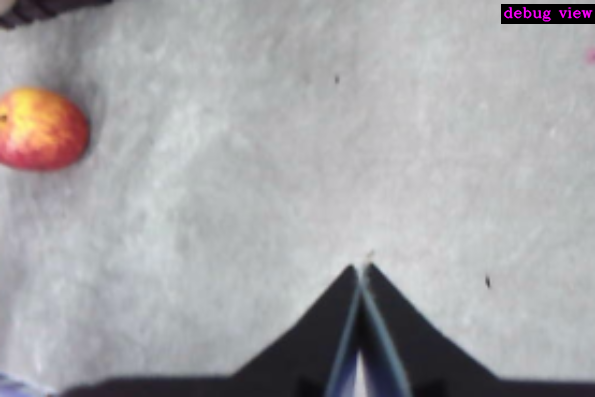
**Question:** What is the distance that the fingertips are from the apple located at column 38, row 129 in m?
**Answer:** 0.396 m

